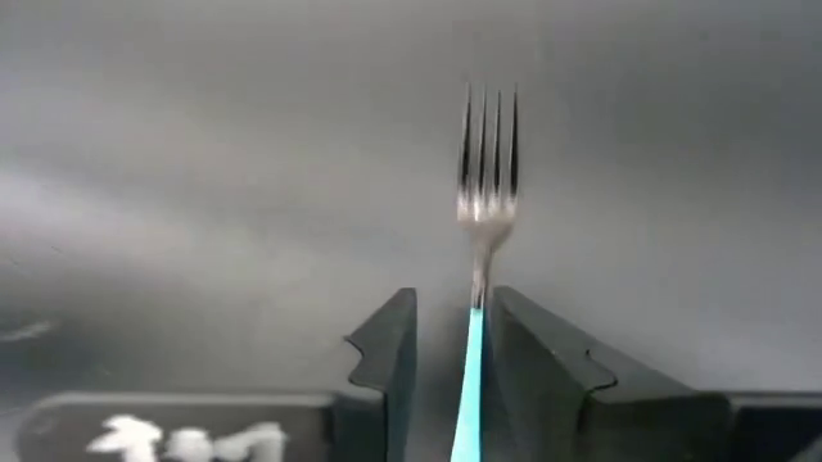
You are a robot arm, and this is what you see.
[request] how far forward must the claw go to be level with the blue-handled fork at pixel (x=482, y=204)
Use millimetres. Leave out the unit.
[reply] 56
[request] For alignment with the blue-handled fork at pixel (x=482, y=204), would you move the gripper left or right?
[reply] right
